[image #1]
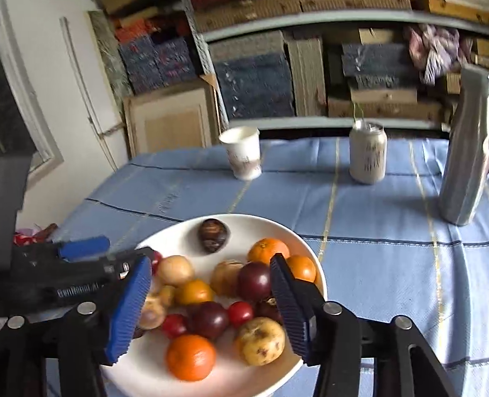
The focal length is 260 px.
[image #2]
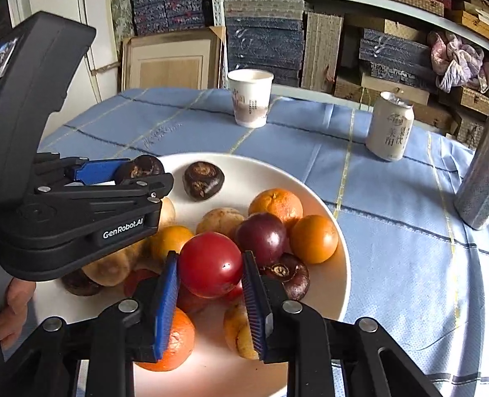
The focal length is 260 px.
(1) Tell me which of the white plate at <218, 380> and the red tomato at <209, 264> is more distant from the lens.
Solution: the white plate
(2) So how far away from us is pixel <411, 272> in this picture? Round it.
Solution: 20 centimeters
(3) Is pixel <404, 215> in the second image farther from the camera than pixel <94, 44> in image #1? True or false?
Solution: false
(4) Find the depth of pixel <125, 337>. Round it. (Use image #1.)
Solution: 7 centimeters
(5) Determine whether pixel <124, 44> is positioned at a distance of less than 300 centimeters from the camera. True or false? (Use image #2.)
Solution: true
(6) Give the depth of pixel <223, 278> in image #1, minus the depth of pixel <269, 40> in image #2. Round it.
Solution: -81 centimeters
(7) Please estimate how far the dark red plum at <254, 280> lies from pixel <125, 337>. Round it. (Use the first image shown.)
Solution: 16 centimeters
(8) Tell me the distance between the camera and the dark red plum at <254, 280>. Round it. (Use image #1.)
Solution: 23 centimeters
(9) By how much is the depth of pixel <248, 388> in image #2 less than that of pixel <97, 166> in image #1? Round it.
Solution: 124 centimeters
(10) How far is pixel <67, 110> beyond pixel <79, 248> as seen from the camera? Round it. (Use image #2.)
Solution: 99 centimeters
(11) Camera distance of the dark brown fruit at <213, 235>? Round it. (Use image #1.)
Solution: 32 centimeters
